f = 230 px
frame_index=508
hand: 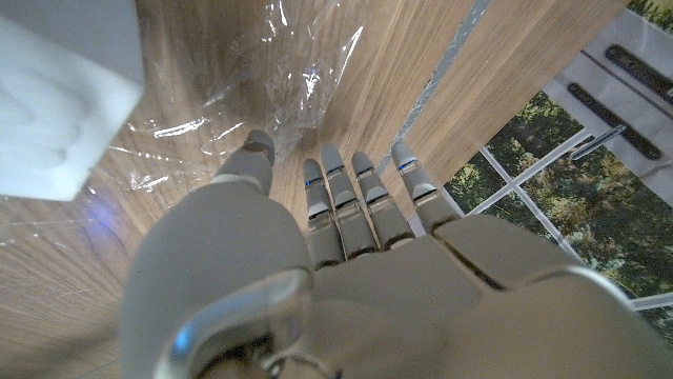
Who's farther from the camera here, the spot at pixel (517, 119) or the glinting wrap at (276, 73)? the spot at pixel (517, 119)
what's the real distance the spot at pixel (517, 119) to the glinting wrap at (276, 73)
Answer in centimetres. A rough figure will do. about 42 cm
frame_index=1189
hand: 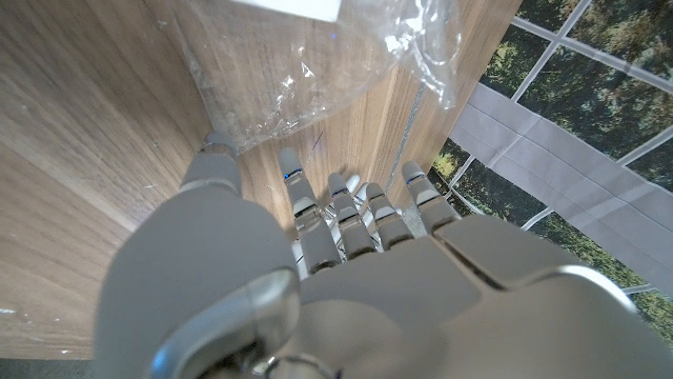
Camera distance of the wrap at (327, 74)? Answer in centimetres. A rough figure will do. about 20 cm
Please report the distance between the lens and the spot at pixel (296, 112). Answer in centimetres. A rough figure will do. about 20 cm
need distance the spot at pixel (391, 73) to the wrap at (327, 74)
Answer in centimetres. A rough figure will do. about 10 cm
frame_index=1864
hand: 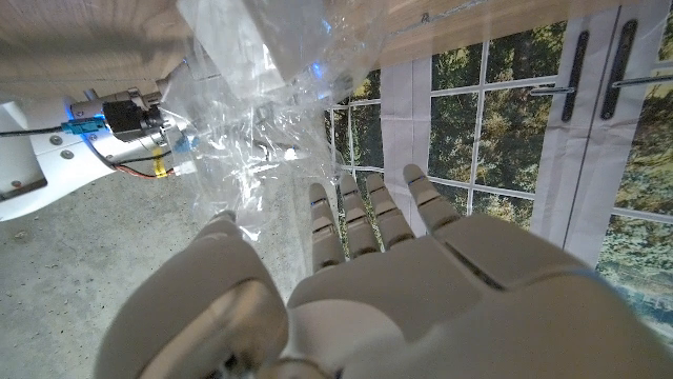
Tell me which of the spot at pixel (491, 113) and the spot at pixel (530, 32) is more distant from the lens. the spot at pixel (491, 113)
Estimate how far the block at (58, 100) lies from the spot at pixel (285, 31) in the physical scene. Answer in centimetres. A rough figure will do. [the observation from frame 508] about 10 cm
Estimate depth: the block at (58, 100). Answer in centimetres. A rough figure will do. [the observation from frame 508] about 6 cm
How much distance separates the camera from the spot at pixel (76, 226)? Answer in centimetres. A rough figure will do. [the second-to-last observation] about 14 cm
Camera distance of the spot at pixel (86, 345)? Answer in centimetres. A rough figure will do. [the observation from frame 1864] about 61 cm
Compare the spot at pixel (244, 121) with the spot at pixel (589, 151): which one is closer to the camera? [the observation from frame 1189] the spot at pixel (244, 121)
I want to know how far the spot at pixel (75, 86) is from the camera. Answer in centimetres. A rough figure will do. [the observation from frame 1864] about 41 cm
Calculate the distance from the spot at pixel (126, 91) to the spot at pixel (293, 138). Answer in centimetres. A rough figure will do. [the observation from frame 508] about 13 cm
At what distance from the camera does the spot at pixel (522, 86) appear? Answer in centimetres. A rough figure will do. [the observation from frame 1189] about 47 cm
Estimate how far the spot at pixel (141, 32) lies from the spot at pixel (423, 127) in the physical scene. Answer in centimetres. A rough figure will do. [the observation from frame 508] about 26 cm
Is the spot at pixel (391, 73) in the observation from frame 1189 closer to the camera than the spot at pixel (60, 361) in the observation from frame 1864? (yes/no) yes
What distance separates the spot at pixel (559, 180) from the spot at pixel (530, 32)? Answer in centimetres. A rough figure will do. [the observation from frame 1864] about 25 cm
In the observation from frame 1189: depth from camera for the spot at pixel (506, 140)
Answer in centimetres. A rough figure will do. about 54 cm
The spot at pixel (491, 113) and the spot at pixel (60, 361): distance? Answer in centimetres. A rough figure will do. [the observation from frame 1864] about 115 cm
